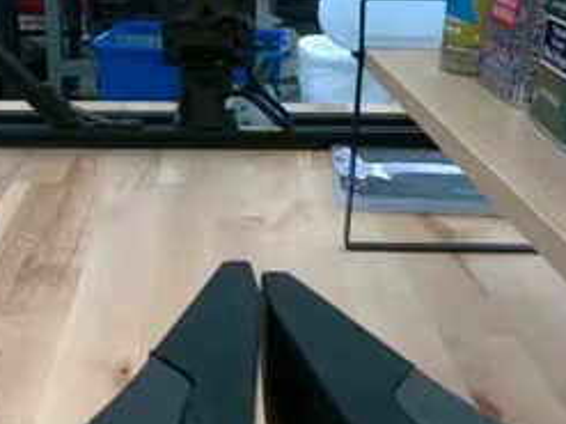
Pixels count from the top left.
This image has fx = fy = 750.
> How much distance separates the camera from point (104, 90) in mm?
2201 mm from the camera.
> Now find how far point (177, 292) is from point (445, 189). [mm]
~284 mm
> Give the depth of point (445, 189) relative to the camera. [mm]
It's 666 mm away.
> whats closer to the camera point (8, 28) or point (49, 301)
The closer one is point (49, 301).
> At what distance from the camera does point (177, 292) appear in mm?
Looks like 487 mm.
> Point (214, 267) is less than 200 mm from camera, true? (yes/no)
no
